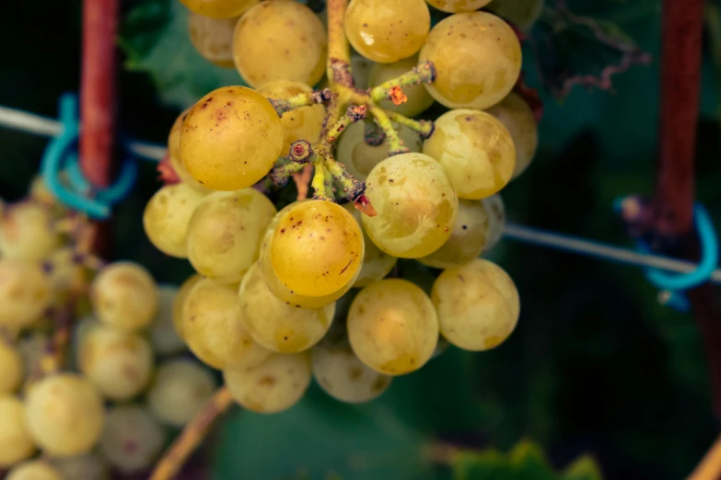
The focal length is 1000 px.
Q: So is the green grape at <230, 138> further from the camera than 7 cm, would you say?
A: yes
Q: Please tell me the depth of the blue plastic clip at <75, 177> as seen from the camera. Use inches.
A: 8.8 in
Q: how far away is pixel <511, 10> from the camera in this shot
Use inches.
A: 6.7 in
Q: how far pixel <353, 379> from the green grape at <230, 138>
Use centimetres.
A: 5.0 cm
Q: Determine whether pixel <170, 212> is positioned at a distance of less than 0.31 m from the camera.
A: yes
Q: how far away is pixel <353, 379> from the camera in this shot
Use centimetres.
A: 16.9 cm
